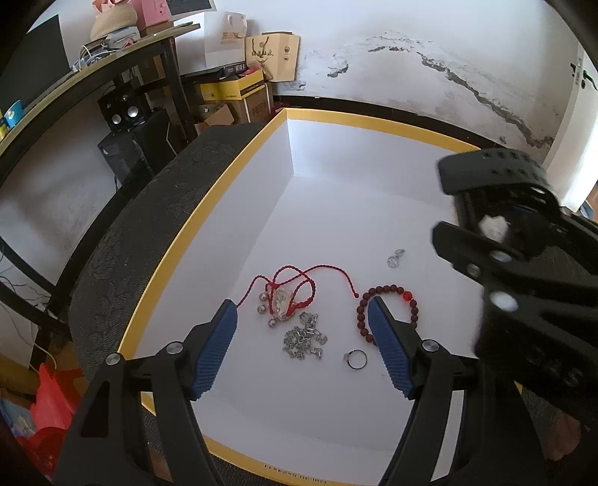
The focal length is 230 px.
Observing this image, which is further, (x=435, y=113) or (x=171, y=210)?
(x=435, y=113)

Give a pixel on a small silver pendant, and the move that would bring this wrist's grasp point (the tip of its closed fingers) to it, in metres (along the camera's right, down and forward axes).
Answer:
(393, 260), offset (0.104, -0.015, 0.107)

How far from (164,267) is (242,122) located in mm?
1219

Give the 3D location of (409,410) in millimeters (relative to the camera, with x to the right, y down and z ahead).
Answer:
(99, 152, 148)

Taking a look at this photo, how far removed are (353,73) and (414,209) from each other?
53.26 inches

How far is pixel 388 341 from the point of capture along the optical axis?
0.084 meters

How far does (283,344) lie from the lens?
197mm

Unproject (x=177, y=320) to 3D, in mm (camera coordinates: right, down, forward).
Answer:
(-94, 60, 151)

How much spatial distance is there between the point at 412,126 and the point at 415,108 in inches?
54.15

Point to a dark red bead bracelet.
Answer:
(388, 289)

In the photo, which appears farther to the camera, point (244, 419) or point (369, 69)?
point (369, 69)

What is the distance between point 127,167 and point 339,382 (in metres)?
1.137

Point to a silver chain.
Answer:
[305,339]

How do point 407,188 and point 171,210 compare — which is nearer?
point 407,188

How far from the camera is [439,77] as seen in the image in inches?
36.50

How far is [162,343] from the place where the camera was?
0.444ft

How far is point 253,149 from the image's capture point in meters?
0.204

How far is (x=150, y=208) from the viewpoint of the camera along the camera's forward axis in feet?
1.042

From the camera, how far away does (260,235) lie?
26.7 centimetres

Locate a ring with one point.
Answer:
[355, 360]

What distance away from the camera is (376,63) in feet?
3.365
